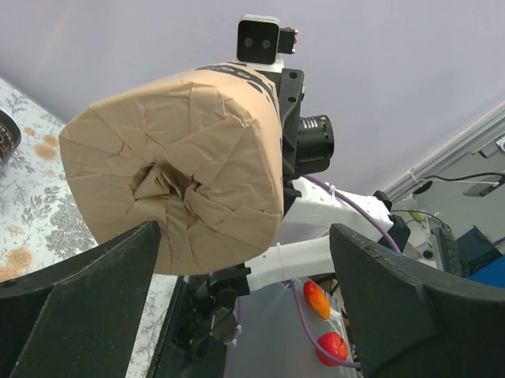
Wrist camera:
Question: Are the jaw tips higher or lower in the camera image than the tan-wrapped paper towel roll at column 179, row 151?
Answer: lower

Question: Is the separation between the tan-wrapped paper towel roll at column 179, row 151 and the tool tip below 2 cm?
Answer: no

